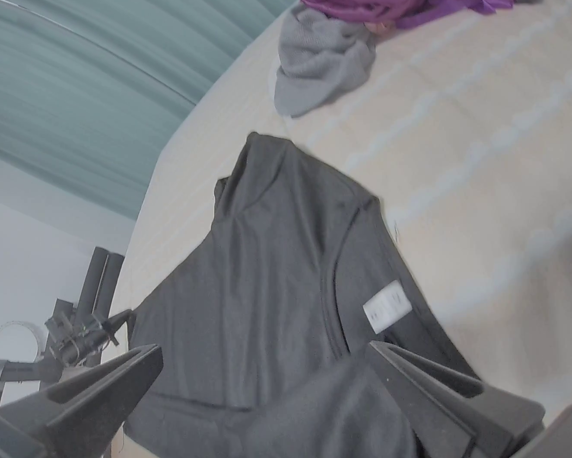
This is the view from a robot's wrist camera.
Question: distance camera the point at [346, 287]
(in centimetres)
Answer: Around 17.5 cm

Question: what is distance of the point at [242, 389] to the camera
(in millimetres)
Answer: Around 194 mm

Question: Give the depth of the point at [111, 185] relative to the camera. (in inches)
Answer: Around 72.6 in

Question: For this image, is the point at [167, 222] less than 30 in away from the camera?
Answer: Yes

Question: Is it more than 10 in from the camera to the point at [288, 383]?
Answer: No

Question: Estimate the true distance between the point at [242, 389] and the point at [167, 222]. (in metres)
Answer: Around 0.521 m

